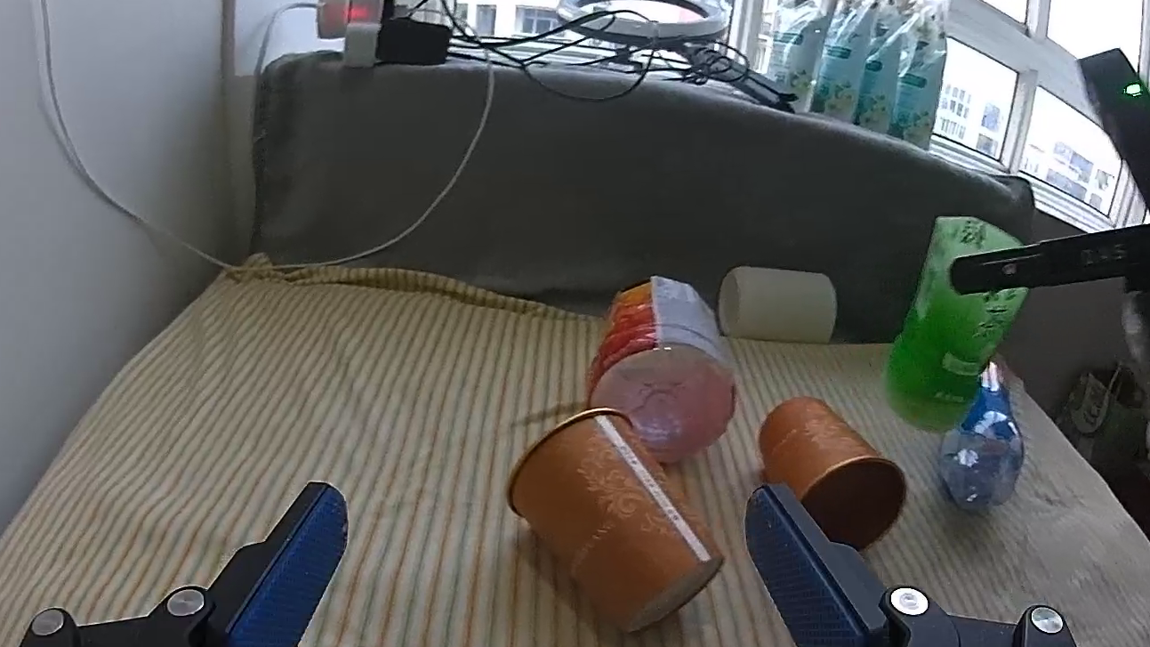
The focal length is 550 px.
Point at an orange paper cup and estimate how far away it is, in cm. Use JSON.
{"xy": [615, 529], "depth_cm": 20.3}
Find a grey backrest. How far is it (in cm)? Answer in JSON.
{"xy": [646, 173], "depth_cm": 45.5}
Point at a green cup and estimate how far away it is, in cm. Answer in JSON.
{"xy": [957, 316], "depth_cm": 22.2}
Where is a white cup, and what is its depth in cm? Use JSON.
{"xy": [779, 303], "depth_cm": 45.1}
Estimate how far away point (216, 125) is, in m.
0.440
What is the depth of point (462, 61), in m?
0.442
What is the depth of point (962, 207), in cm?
44.3
